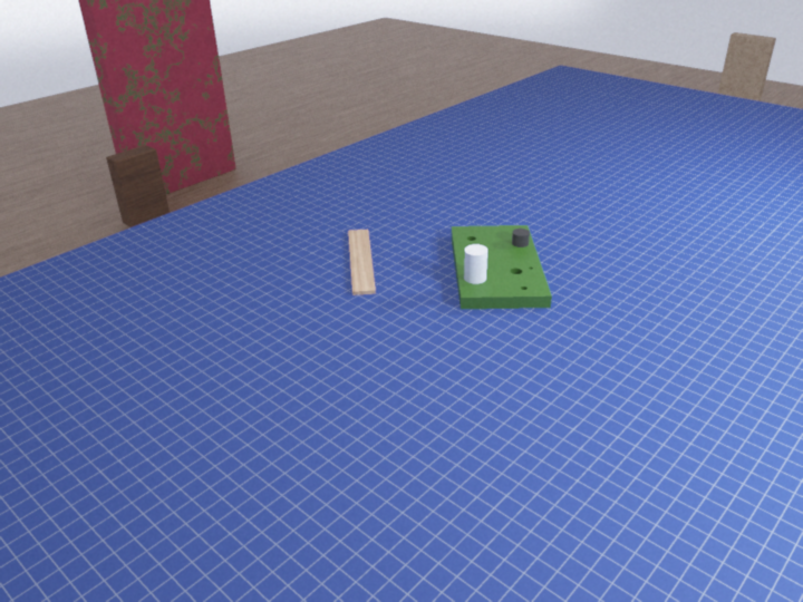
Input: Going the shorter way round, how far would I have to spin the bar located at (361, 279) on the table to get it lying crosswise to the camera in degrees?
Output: 85 degrees
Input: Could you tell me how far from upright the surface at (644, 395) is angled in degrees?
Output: 90 degrees
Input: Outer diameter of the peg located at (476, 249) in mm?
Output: 27 mm
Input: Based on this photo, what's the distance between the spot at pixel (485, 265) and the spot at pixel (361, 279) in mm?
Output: 161 mm
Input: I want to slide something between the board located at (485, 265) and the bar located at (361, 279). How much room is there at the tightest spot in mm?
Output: 104 mm
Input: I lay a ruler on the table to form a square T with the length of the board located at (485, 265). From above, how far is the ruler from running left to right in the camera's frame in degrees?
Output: 1 degree
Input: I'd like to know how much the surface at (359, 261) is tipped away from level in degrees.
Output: 0 degrees
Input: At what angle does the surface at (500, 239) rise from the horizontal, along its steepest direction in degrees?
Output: 0 degrees
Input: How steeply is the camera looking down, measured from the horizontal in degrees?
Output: 32 degrees
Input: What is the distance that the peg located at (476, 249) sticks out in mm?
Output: 40 mm
